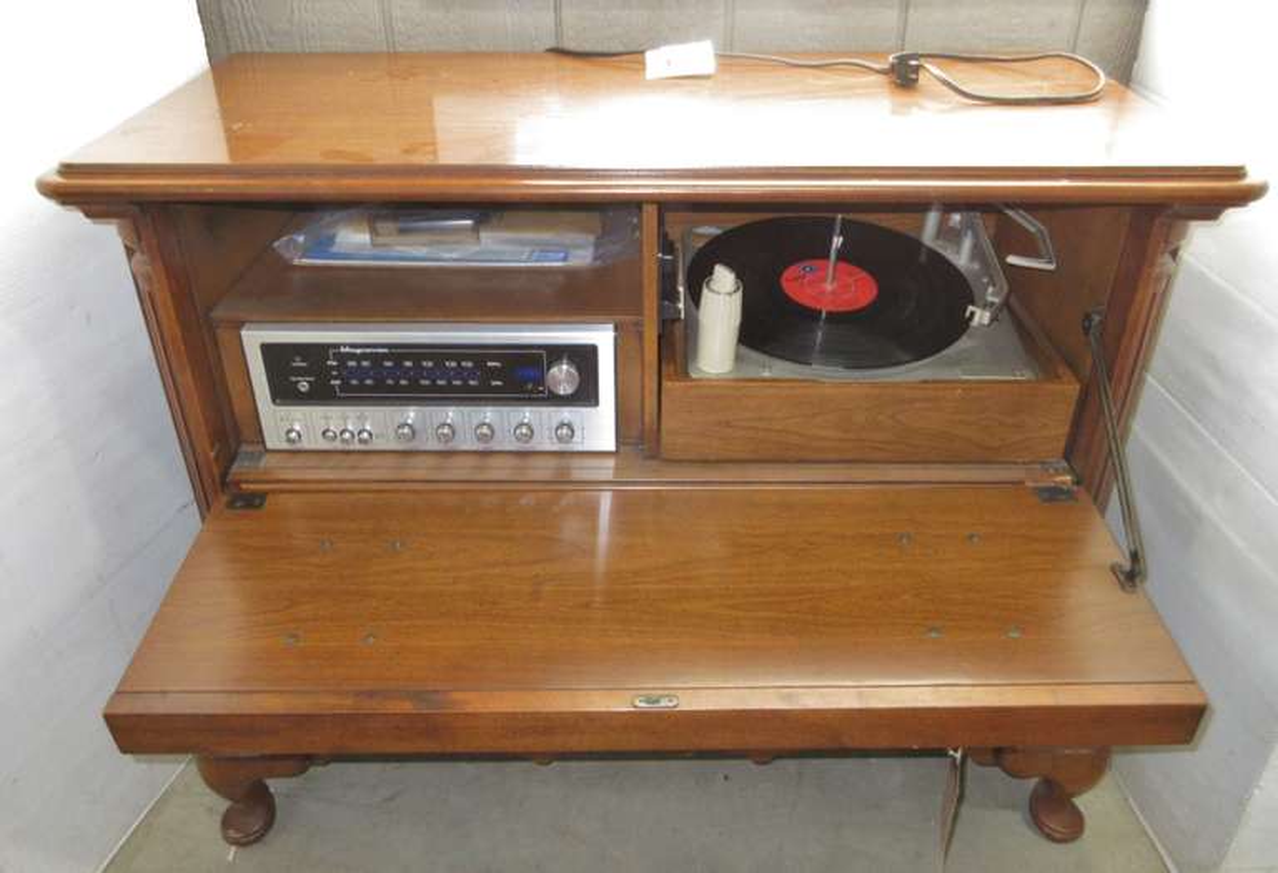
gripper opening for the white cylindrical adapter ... 0.04 m
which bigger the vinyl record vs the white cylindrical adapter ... The vinyl record
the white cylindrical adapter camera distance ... 1.48 m
